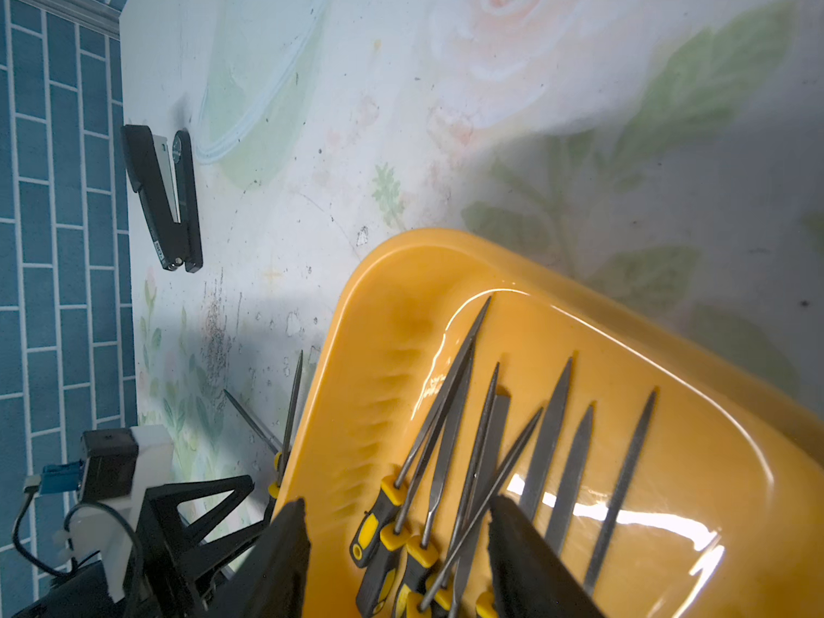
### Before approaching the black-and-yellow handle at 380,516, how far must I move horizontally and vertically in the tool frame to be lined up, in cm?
Left by 0.4 cm; down by 10.8 cm.

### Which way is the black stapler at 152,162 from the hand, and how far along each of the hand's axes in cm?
Left by 25.5 cm; up by 3.8 cm; forward by 35.2 cm.

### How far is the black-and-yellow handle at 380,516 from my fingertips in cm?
Approximately 13.1 cm.

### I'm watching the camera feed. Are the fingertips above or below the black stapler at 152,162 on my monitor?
Below.

